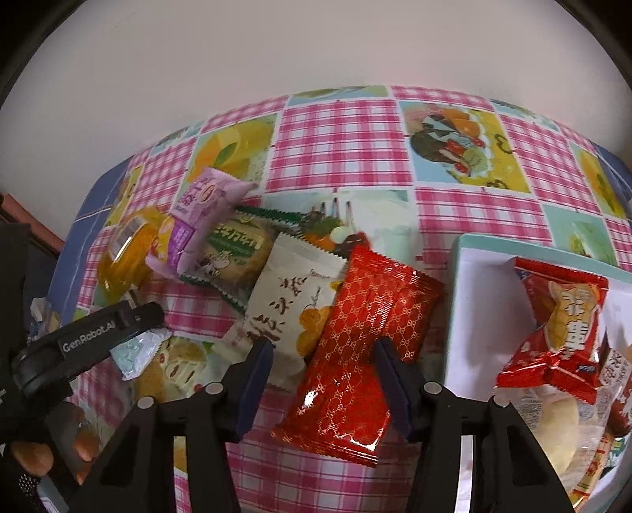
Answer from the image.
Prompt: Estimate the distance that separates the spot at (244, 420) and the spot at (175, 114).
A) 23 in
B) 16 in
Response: B

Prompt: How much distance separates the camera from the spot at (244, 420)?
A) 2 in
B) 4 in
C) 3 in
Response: C

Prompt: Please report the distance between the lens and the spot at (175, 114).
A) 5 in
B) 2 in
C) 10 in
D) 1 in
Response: C

